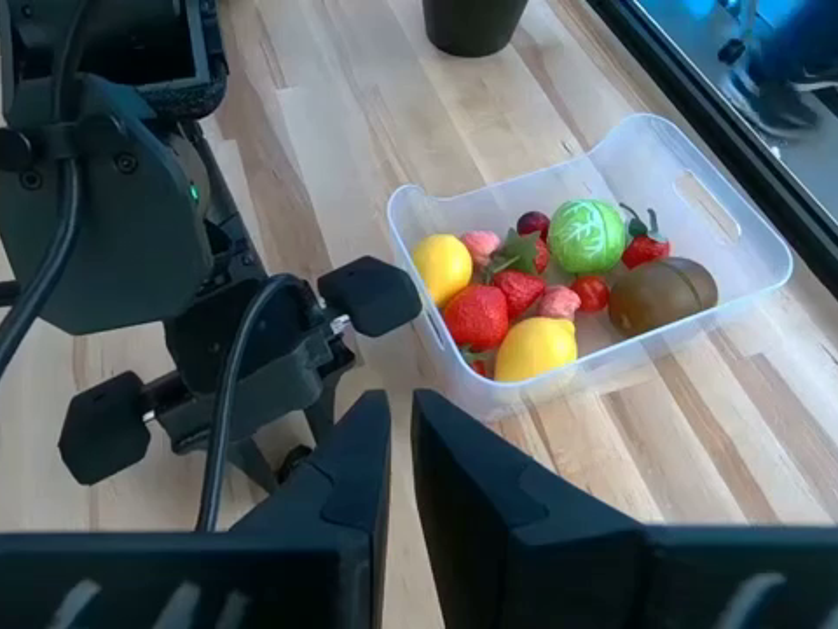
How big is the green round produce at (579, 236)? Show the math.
True span ≈ 4.8 cm
Opposite edges: (549, 236), (625, 236)
Span in the image = 625 - 549 = 76 px
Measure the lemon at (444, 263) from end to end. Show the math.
True span ≈ 4.1 cm
Opposite edges: (429, 236), (459, 291)
Span in the image = √((459 - 429)² + (291 - 236)²) = 63 px
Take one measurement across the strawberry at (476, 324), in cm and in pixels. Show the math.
True span ≈ 4.1 cm
Opposite edges: (476, 285), (476, 350)
Span in the image = 350 - 285 = 65 px
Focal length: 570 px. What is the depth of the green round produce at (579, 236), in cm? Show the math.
Distance = focal length × true span / span in the image = 570 × 4.8 / 76 = 36.0 cm
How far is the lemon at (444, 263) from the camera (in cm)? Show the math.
Distance = focal length × true span / span in the image = 570 × 4.1 / 63 = 37.1 cm
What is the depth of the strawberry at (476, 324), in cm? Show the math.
Distance = focal length × true span / span in the image = 570 × 4.1 / 65 = 36.0 cm
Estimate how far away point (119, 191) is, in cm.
16.9
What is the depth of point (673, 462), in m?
0.332
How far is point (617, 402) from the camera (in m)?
0.351
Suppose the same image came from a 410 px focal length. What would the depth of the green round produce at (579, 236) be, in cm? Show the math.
Distance = focal length × true span / span in the image = 410 × 4.8 / 76 = 25.9 cm
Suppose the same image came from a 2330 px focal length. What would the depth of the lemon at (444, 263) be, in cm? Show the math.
Distance = focal length × true span / span in the image = 2330 × 4.1 / 63 = 151.6 cm
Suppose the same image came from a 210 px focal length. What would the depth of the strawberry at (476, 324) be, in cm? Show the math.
Distance = focal length × true span / span in the image = 210 × 4.1 / 65 = 13.2 cm
